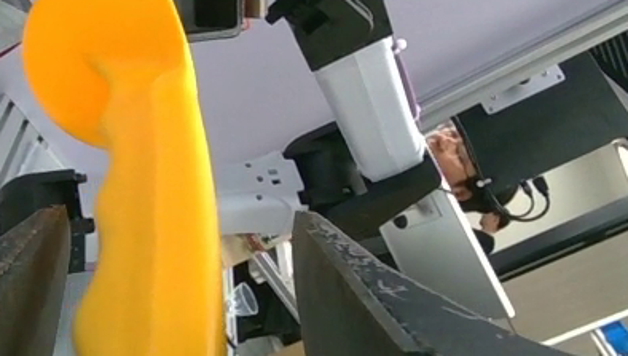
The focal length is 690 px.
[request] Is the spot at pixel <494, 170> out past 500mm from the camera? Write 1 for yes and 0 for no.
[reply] 1
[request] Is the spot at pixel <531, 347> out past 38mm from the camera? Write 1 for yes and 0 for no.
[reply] 1
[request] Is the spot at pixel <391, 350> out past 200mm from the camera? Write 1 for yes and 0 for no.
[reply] 0
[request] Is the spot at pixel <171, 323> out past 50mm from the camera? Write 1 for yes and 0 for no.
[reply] 1
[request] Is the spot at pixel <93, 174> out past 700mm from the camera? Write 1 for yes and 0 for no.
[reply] 1
